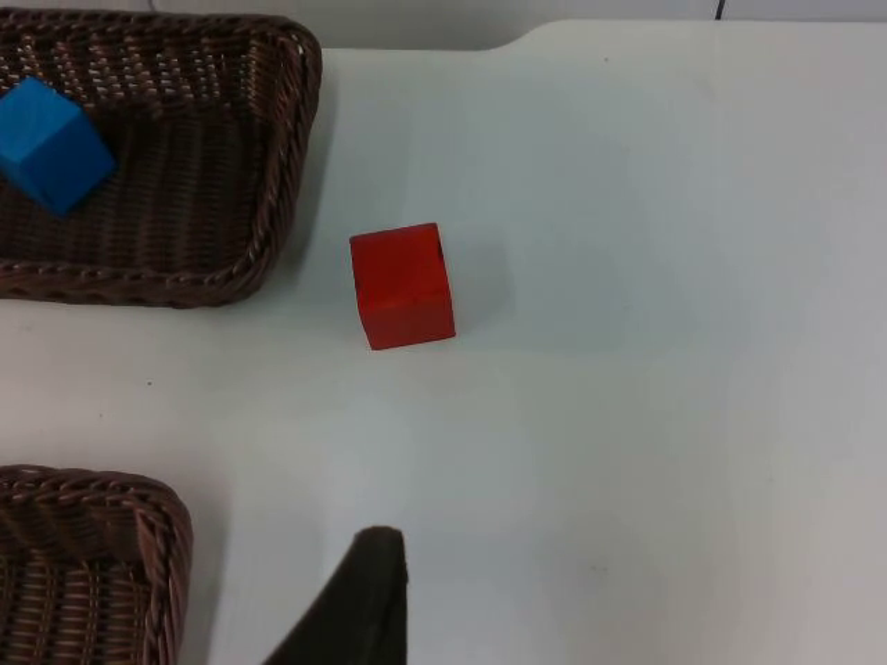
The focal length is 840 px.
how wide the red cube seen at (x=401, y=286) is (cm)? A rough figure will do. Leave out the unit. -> 5
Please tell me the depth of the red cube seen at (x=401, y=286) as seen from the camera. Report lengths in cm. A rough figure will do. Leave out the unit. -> 45
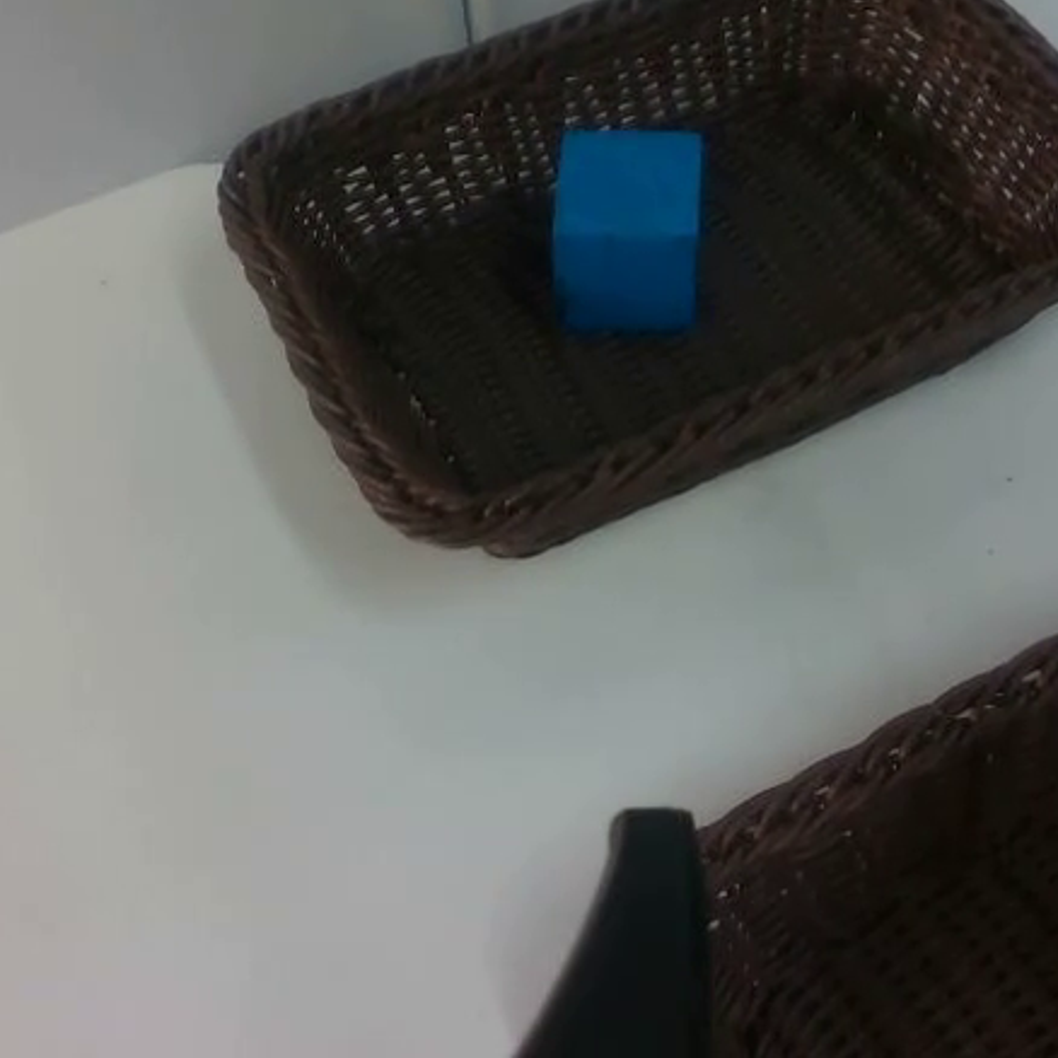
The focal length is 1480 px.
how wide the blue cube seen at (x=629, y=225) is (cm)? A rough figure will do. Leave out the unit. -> 5
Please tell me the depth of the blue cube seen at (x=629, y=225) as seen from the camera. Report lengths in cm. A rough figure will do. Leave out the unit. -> 49
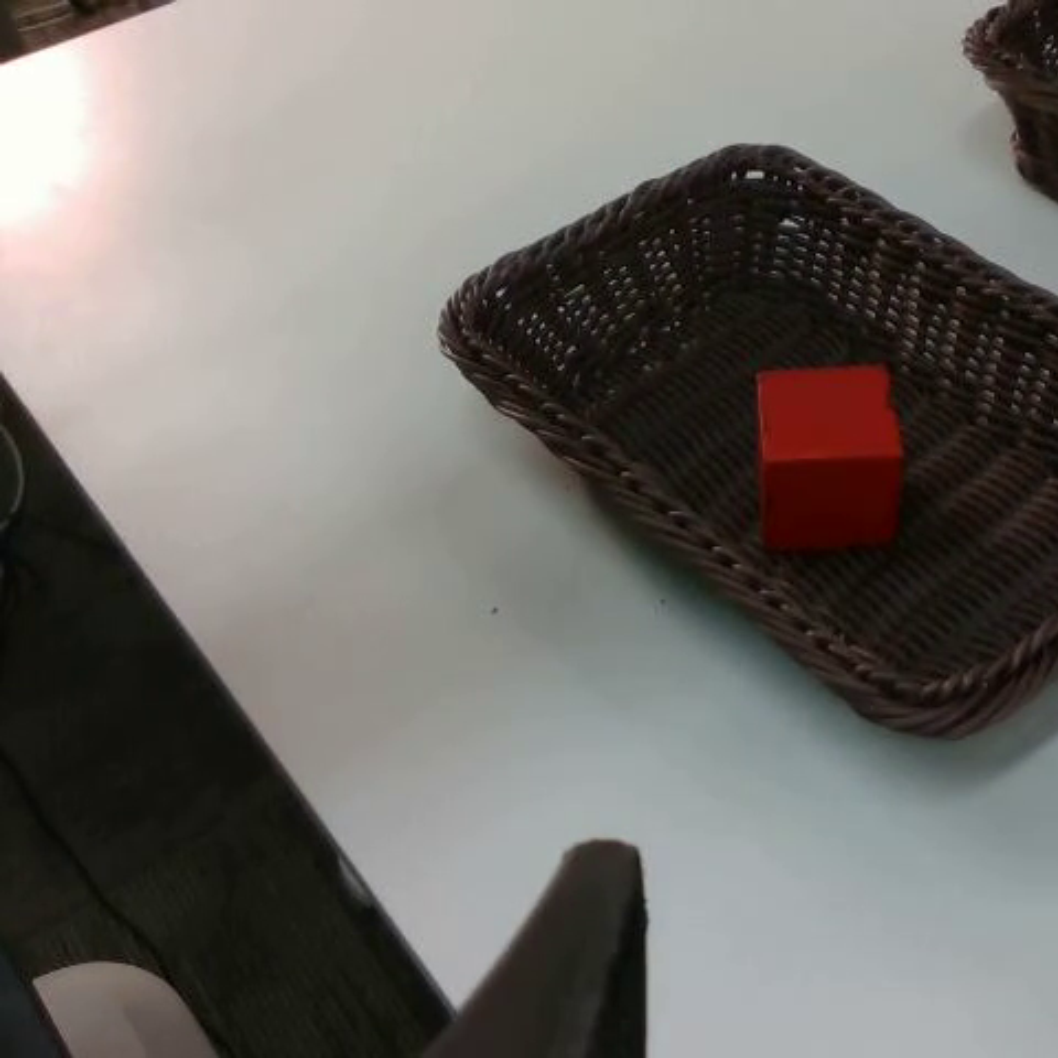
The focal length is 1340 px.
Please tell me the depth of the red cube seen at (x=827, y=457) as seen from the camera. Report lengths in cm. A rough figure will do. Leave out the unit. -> 47
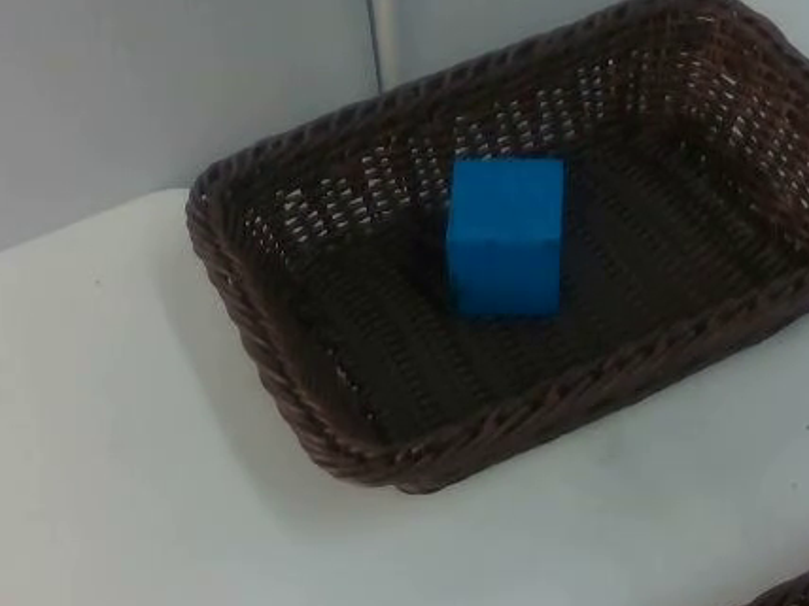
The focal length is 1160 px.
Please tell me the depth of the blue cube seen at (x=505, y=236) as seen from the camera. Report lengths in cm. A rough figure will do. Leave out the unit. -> 49
